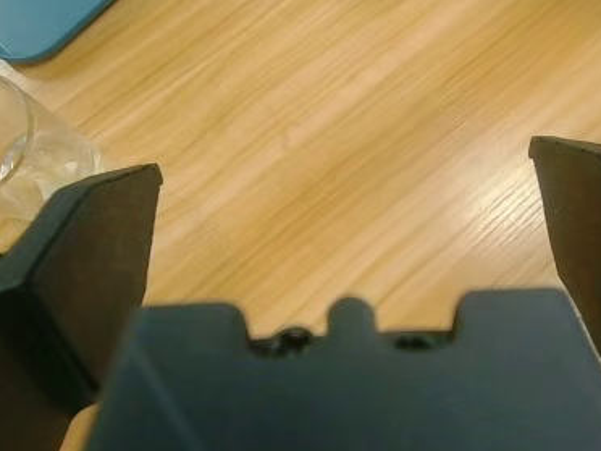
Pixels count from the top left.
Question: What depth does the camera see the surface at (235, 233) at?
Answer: The camera is 12.8 inches from the surface at (235, 233).

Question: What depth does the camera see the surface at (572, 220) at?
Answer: The camera is 3.8 inches from the surface at (572, 220).

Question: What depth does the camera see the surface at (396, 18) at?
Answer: The camera is 13.3 inches from the surface at (396, 18).

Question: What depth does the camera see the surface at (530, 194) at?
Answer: The camera is 12.2 inches from the surface at (530, 194).

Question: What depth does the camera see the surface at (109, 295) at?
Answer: The camera is 3.9 inches from the surface at (109, 295).

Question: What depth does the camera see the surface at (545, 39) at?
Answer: The camera is 12.8 inches from the surface at (545, 39).

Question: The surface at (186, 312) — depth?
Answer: I'd say 2.3 inches.

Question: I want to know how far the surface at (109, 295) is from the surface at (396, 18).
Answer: ~12.2 inches

